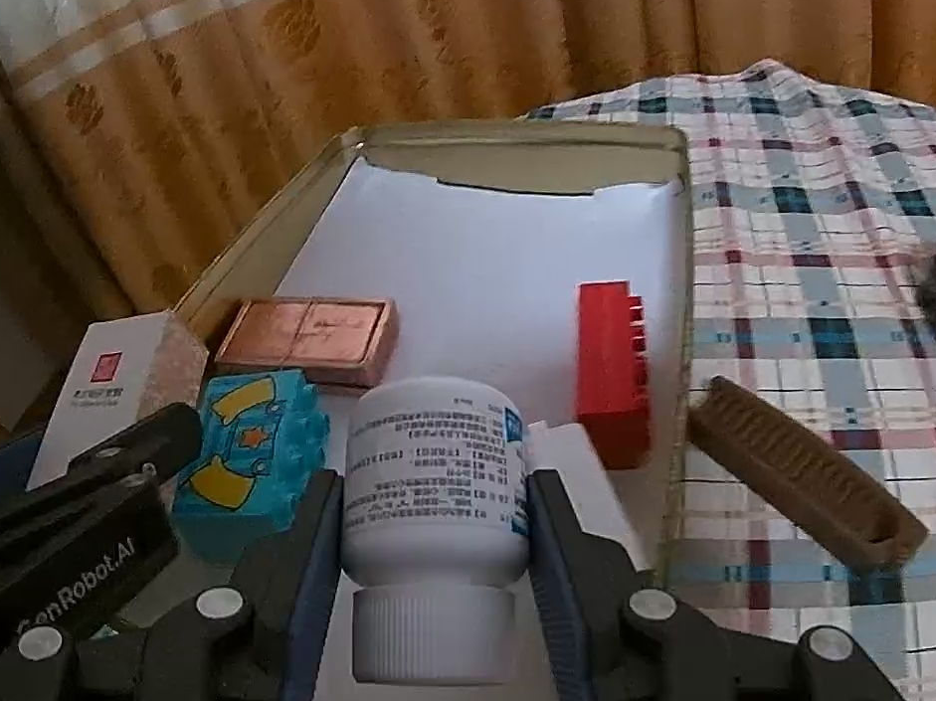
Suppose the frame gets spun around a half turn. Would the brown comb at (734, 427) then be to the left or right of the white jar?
left
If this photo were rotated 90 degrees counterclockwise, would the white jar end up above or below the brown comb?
below
